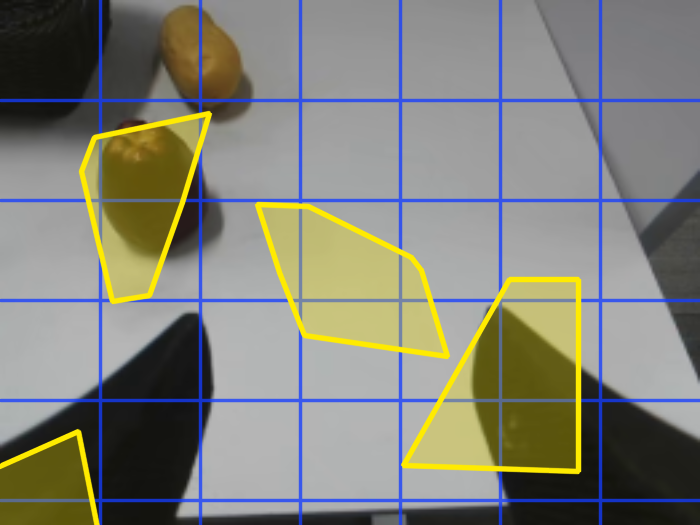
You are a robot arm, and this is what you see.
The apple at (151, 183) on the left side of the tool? yes
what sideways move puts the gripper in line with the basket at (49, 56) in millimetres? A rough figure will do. 222mm to the left
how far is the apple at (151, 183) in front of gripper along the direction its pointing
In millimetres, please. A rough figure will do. 224mm
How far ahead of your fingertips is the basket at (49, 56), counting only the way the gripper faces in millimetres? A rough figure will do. 345mm
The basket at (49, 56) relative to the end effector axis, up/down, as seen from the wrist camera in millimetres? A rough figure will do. 31mm up
